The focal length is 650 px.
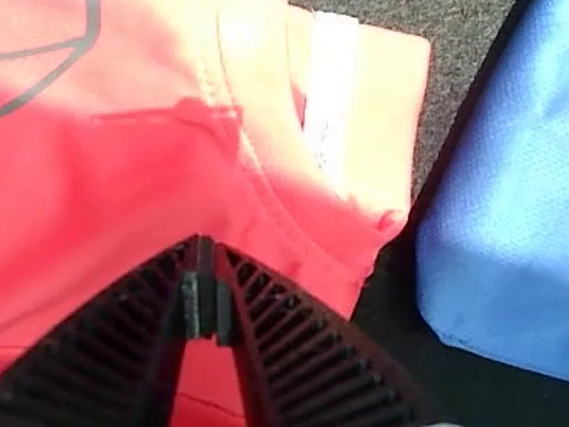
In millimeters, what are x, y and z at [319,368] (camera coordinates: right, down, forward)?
(5, 22, 98)

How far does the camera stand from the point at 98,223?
17.4 cm

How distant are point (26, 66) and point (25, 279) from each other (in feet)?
0.190

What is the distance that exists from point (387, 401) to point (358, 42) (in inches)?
4.57

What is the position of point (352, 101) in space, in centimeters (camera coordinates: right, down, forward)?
(1.9, -3.1, 17.9)

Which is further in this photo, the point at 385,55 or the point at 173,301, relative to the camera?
the point at 385,55

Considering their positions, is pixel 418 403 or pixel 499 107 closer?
pixel 418 403

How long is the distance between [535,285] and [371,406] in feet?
0.360

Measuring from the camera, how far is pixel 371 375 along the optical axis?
0.096m

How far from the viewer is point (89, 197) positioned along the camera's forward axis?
0.565ft

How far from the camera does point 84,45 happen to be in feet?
0.530

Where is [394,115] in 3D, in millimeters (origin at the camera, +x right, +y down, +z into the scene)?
(31, -28, 185)

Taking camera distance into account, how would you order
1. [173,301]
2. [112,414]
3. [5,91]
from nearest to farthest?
[112,414]
[173,301]
[5,91]

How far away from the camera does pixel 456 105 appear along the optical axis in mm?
194

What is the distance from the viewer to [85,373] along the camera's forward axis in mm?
94

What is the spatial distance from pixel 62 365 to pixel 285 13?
11.4 centimetres

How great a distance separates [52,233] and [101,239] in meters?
0.013

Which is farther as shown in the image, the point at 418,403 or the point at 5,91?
the point at 5,91

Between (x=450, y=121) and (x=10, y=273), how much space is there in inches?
5.22

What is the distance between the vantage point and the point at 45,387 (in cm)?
9.0

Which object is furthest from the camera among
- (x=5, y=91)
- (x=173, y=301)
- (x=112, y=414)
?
(x=5, y=91)

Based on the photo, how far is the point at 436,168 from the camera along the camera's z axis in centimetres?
19.8

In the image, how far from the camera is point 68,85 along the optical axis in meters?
0.163
